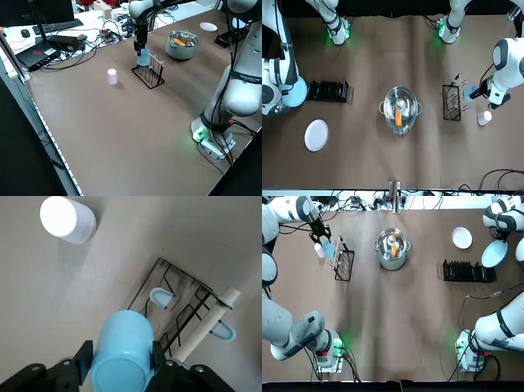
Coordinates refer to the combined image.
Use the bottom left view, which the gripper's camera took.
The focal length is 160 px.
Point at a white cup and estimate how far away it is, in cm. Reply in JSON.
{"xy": [67, 220], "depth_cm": 23.6}
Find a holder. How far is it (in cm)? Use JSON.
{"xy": [186, 314], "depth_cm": 35.4}
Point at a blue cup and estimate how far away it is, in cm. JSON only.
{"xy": [121, 360], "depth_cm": 12.4}
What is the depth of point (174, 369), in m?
0.099
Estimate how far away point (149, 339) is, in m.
0.159
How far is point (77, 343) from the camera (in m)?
0.391
